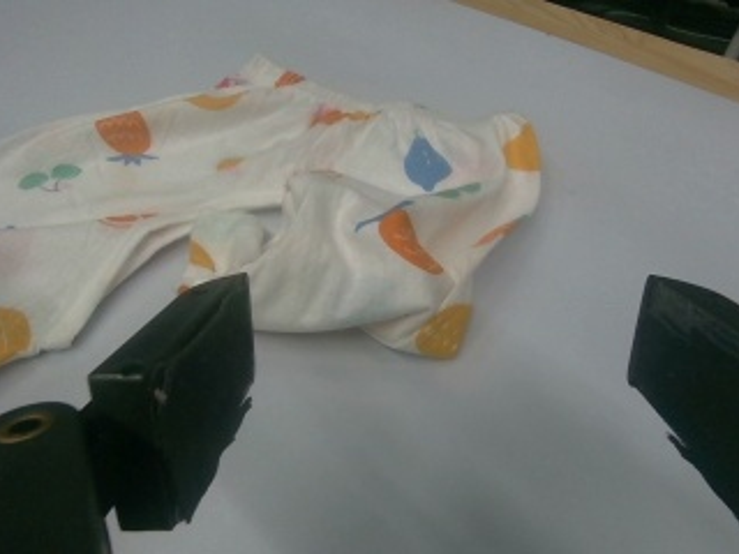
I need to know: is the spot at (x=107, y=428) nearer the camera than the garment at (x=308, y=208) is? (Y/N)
Y
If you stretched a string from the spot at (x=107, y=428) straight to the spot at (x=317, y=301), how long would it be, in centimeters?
13.5cm
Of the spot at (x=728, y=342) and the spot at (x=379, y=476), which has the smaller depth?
the spot at (x=728, y=342)
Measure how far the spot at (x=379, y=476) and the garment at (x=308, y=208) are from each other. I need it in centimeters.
10.4cm
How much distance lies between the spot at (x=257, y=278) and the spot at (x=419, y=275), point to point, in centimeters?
6.3cm
